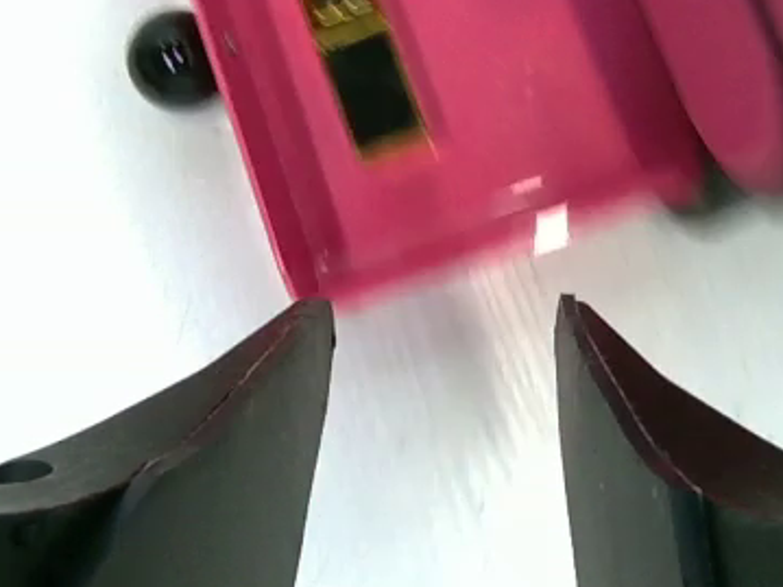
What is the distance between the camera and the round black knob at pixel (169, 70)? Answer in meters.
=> About 0.244 m.
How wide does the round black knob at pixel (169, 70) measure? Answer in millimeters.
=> I'd put it at 22 mm.
